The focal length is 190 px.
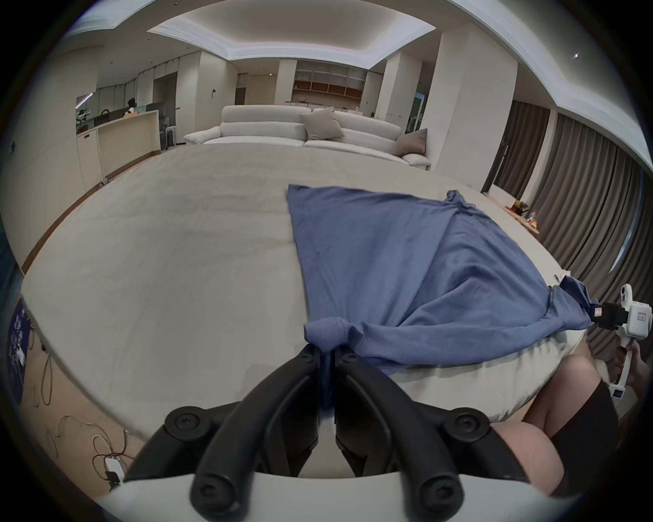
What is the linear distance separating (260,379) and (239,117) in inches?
108.50

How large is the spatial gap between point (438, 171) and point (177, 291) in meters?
2.256

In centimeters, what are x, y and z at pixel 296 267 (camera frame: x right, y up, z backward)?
(-3.5, -0.7, -21.8)

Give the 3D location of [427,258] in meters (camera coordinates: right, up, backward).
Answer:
(0.148, 0.005, -0.260)

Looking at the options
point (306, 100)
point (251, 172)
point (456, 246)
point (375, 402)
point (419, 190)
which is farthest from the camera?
point (306, 100)

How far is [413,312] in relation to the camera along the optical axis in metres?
0.192

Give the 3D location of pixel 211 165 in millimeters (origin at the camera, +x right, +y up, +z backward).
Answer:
(-350, 293, -472)

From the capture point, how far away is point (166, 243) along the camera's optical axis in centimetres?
21.0

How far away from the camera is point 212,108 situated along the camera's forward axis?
11.318 ft

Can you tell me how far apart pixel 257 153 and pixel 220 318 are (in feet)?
2.165

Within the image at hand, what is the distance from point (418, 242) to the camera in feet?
0.961

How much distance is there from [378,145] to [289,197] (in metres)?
2.266

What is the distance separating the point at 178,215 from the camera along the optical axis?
261mm

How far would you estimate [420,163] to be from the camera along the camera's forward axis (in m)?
1.721

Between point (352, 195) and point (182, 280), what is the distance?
348 mm

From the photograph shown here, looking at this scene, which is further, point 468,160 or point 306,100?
point 306,100

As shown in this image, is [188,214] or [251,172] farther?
[251,172]

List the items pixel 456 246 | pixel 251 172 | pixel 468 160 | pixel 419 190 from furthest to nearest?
pixel 468 160 > pixel 419 190 > pixel 251 172 > pixel 456 246

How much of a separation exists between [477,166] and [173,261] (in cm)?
260.7

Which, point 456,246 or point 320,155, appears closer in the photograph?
point 456,246

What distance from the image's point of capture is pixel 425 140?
174.9 centimetres

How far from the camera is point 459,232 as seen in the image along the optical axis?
0.360m

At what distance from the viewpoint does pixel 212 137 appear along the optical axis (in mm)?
1692
